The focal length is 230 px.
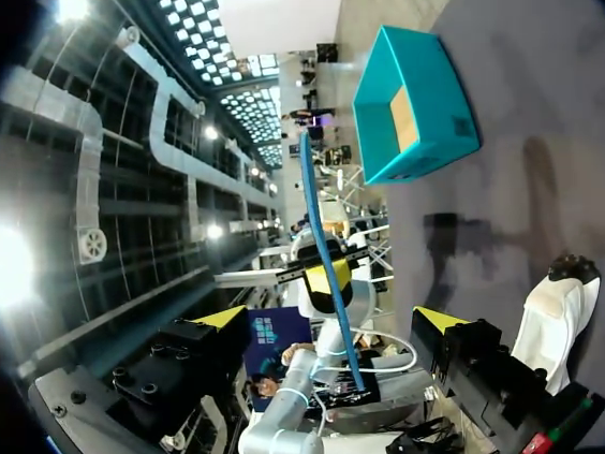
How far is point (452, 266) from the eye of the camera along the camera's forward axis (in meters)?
0.45

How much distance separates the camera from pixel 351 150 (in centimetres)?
444.7

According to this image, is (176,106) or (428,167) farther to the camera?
(176,106)

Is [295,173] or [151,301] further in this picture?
[295,173]

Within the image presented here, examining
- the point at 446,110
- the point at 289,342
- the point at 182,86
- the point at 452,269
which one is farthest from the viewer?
the point at 182,86

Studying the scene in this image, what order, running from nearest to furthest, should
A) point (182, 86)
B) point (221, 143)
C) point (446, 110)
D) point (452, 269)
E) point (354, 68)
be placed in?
point (446, 110), point (452, 269), point (354, 68), point (182, 86), point (221, 143)

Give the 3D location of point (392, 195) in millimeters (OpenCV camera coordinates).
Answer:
(341, -121, 813)

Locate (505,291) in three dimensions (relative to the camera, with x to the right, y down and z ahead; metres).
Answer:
(0.351, 0.115, 0.263)

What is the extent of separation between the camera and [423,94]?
30.0 centimetres

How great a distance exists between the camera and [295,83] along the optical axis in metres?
6.00

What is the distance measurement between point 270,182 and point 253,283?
3.50m

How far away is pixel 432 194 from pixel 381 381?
4.786 ft

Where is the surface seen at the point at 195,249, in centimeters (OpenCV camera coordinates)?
(-333.6, 68.1, 645.5)

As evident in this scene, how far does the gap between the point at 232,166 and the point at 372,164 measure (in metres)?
7.75

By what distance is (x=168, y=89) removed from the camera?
469.1 centimetres

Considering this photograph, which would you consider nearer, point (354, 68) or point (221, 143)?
point (354, 68)

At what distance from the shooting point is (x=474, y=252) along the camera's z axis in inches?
14.13

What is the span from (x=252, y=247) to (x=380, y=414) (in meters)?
6.79

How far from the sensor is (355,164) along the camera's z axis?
426.8cm

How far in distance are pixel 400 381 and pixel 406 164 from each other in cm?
157.8

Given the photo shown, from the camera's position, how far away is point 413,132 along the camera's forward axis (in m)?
0.55

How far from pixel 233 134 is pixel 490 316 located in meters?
8.59

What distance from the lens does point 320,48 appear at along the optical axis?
4.12 meters
